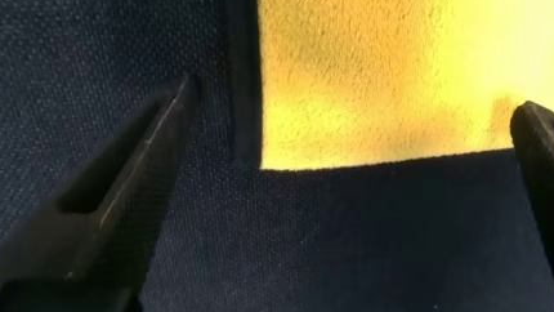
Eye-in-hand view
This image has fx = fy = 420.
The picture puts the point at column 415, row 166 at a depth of 14.7 cm.
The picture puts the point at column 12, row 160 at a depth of 12.2 cm.
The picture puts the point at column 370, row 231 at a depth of 15.5 cm.
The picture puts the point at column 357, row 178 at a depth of 14.5 cm.
